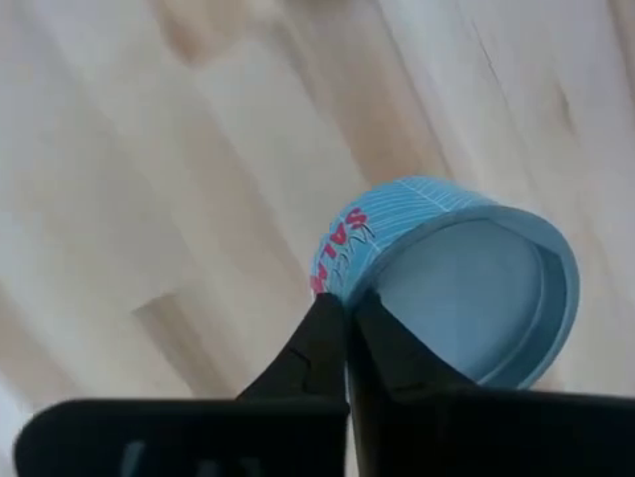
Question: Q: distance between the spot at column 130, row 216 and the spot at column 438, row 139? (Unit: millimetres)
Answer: Around 144 millimeters.

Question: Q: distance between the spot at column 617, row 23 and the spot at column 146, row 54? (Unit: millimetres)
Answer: Around 191 millimeters.

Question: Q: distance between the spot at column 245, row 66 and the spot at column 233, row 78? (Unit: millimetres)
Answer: Around 7 millimeters.

